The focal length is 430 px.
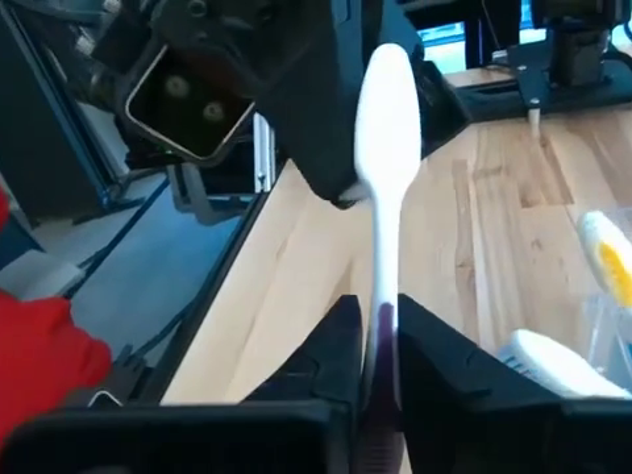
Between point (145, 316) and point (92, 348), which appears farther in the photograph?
point (145, 316)

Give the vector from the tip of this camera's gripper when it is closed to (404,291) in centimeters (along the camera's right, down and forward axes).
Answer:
(5.5, 2.5, 22.9)

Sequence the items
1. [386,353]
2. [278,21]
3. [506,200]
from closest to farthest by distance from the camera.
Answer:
[386,353] < [278,21] < [506,200]

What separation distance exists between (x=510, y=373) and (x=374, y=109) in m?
0.064

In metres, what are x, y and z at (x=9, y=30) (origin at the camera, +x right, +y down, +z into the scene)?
(-1.295, -0.873, 1.849)

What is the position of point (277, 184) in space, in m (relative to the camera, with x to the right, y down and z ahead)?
(-0.047, -0.064, 0.526)

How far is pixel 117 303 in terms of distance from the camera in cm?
173.8

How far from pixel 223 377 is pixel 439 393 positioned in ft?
0.936

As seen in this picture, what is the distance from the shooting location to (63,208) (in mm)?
2402

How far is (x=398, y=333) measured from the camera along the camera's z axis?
83 mm

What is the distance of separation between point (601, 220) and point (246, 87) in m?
0.112

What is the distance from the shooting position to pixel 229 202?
1.164 metres

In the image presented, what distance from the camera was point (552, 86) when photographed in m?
0.485

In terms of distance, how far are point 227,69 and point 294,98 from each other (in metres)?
0.032

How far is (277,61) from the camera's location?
0.112 meters

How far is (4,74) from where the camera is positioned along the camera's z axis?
1.962 meters

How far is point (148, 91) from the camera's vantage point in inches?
6.77

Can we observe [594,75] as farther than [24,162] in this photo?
No

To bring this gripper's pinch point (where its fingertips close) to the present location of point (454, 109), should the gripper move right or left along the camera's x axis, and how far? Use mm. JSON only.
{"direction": "right", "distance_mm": 45}

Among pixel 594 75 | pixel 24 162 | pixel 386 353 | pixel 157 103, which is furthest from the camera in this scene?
pixel 24 162

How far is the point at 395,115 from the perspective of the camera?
0.331 feet

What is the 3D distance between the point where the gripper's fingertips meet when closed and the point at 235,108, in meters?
0.115

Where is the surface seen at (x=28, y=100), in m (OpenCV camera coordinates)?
(-1.341, -0.637, 2.035)

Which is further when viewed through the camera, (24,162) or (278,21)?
(24,162)

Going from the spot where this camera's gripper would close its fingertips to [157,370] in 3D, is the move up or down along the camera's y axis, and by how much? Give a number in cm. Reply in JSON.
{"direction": "down", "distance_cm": 8.7}

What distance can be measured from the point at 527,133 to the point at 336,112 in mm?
442

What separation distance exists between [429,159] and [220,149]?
33.8 centimetres
